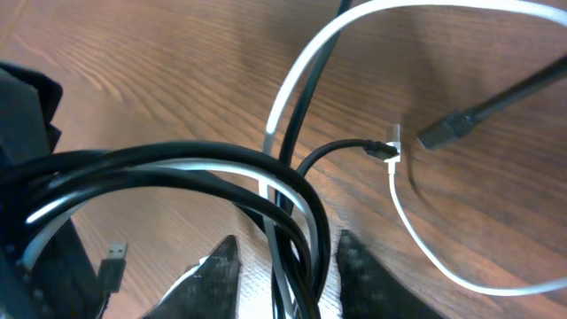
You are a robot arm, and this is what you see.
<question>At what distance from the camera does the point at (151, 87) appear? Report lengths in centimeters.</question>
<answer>37.5 centimetres</answer>
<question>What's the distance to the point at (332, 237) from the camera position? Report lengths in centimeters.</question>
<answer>23.0 centimetres</answer>
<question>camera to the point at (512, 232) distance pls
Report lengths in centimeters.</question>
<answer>18.0 centimetres</answer>
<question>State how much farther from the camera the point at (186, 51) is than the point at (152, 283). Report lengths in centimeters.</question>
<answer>5.7 centimetres</answer>
